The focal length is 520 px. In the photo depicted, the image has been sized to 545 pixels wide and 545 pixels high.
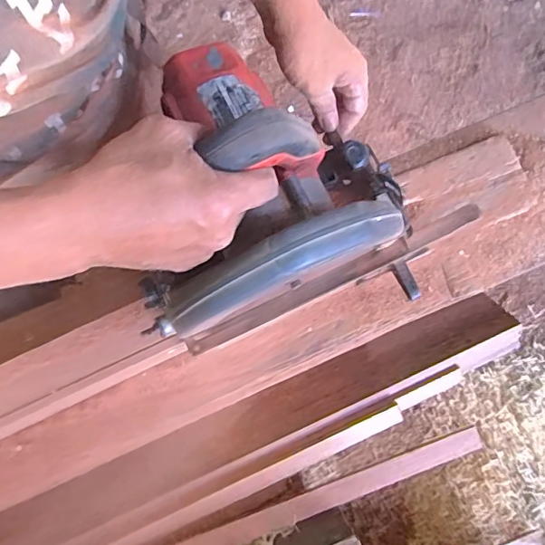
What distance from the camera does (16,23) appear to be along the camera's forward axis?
0.281 meters

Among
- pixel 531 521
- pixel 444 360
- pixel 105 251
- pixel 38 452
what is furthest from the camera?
pixel 531 521

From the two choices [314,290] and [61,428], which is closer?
[314,290]

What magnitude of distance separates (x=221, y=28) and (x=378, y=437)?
3.777ft

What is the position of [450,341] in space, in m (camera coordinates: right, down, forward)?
(0.284, 0.111, 0.825)

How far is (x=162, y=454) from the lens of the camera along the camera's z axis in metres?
0.845

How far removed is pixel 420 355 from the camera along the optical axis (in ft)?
2.727

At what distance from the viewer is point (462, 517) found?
2.969 feet

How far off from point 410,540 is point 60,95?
34.99 inches

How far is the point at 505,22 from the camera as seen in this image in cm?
150.6

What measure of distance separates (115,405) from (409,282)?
1.196 ft

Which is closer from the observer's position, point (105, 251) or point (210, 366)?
point (105, 251)

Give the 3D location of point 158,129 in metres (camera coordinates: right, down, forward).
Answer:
(-0.071, -0.090, 0.325)

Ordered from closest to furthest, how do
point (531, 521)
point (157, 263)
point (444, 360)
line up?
point (157, 263)
point (444, 360)
point (531, 521)

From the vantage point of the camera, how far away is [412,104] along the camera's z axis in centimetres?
138.9

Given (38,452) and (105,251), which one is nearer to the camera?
(105,251)

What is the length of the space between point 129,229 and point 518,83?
1478 millimetres

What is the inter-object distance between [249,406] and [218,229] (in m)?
0.603

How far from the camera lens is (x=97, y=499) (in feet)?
2.692

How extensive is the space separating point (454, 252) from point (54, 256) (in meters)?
0.493

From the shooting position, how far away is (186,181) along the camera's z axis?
31.4cm

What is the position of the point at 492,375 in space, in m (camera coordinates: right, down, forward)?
(0.507, 0.237, 1.193)

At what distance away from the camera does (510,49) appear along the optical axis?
4.834 feet
